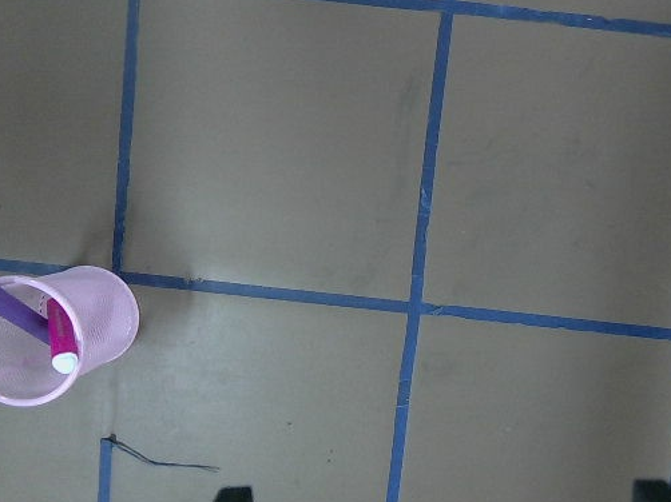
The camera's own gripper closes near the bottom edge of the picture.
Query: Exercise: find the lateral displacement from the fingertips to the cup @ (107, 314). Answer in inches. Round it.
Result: Left: 9 in
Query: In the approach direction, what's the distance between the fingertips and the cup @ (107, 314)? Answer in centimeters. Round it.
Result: 30 cm
